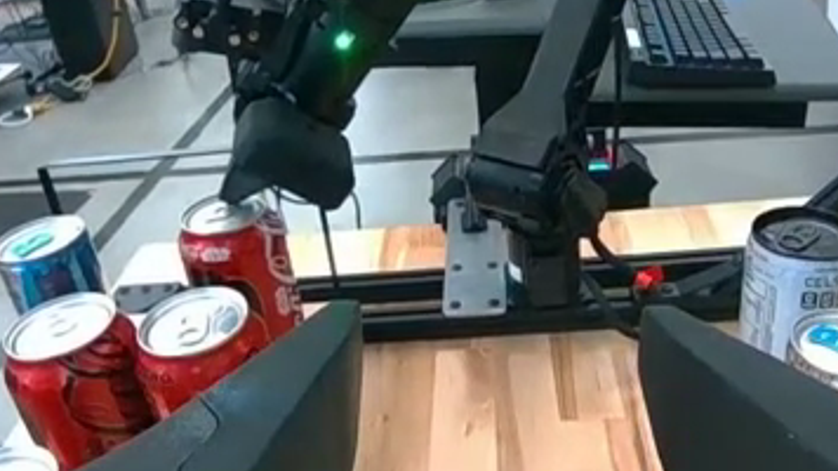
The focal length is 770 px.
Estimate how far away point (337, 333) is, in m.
0.093
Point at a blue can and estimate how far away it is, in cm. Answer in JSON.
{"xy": [45, 262], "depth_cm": 43.0}
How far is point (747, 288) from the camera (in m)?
0.424
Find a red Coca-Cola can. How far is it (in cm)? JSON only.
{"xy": [234, 250], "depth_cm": 44.9}
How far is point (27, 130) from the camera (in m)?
3.627
